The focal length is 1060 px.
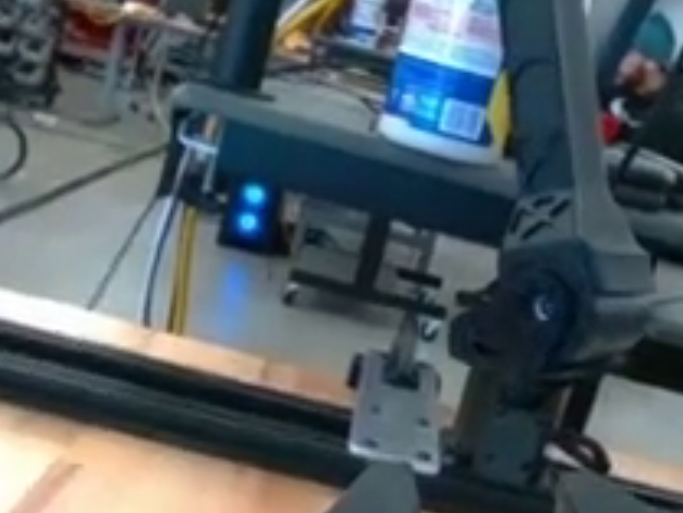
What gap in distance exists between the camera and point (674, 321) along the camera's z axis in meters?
0.88

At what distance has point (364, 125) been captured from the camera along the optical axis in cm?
90.9

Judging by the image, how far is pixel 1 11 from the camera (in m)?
4.71

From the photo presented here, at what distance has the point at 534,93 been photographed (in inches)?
21.75

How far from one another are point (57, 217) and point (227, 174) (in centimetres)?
299.1

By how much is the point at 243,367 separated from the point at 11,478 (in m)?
0.23

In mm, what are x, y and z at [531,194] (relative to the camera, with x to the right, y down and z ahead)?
(99, -31, 546)

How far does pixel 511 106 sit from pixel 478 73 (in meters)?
0.29

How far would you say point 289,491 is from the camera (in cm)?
53.8

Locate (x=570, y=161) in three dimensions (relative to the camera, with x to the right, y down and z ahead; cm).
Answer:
(11.7, -4.7, 53.4)

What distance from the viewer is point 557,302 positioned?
520mm

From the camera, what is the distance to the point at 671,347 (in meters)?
0.87

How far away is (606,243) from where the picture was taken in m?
0.53

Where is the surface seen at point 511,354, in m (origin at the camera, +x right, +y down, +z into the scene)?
(0.087, 0.050, 0.534)

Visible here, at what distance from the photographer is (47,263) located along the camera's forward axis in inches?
128.85
